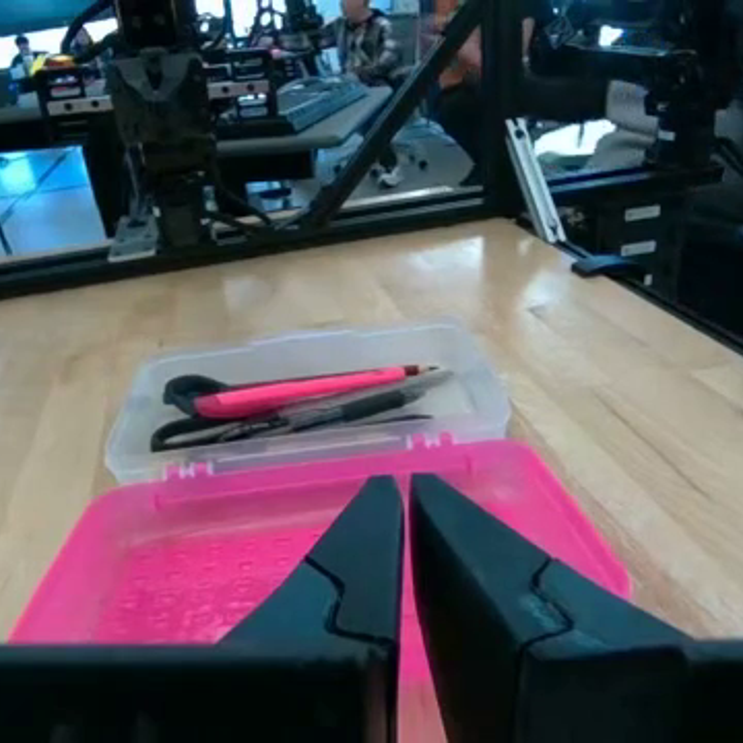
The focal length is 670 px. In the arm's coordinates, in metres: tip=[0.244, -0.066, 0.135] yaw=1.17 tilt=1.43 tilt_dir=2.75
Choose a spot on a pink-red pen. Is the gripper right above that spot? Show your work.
Pink-red pen: at (298, 389)
Spot straight below the gripper: below the picture
Offset right in the picture ~ -0.044 m
Offset up in the picture ~ 0.268 m
Picture right, in the arm's axes = (cos(yaw), sin(yaw)) = (cos(1.17), sin(1.17)) = (0.390, 0.921)
Picture up, in the arm's axes = (-sin(yaw), cos(yaw)) = (-0.921, 0.390)
Move = offset right * picture right + offset up * picture up = -0.044 * (0.390, 0.921) + 0.268 * (-0.921, 0.390) = (-0.264, 0.064) m
Target = tip + move = (0.244, -0.066) + (-0.264, 0.064) = (-0.020, -0.002) m
Length of the move = sqrt((-0.264)**2 + 0.064**2) = 0.272 m
Lined up (within 0.02 m)? 0.272 >= 0.02, so no
